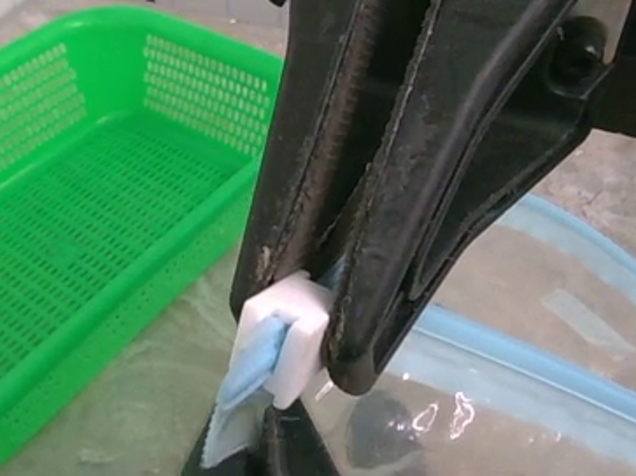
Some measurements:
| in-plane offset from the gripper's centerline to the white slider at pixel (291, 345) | 3 millimeters right, 21 millimeters up |
